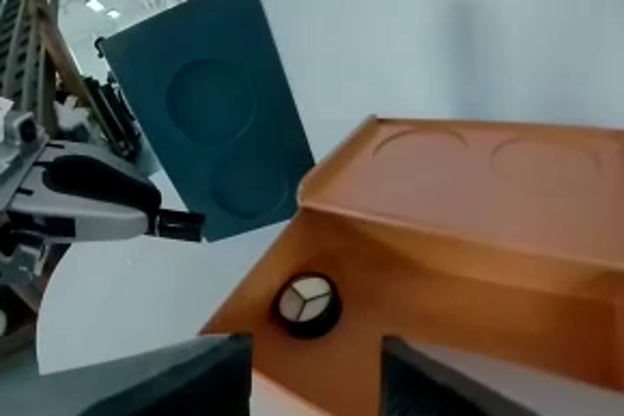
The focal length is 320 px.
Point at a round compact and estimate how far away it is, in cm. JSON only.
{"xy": [308, 302], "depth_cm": 23.4}
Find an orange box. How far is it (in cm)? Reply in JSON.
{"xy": [506, 242], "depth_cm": 17.0}
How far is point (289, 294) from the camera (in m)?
0.247
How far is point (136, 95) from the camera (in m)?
0.274
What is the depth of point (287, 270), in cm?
25.3
